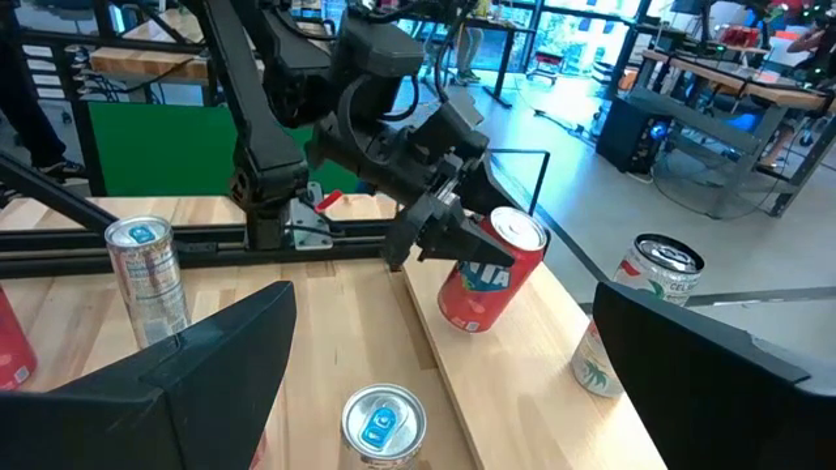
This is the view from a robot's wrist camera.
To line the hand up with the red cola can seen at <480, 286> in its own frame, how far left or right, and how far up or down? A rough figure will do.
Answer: The gripper should go 5cm to the right and 13cm down.
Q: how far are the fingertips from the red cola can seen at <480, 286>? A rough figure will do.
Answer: Estimated at 28cm.
